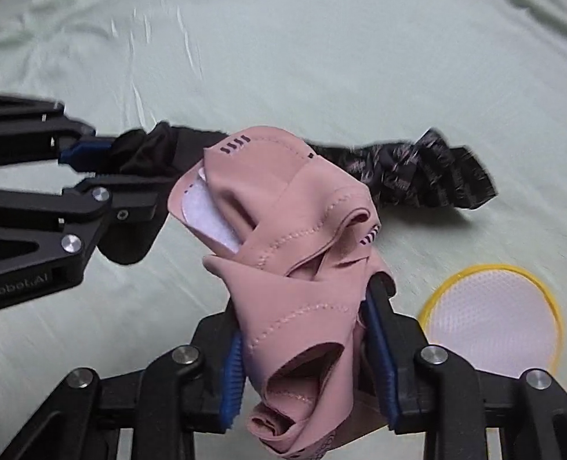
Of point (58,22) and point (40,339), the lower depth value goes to point (40,339).
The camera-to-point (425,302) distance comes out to 224 mm.
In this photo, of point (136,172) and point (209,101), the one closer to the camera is point (136,172).
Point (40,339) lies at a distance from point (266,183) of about 310 mm.
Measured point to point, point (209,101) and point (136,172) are 210 mm apart.
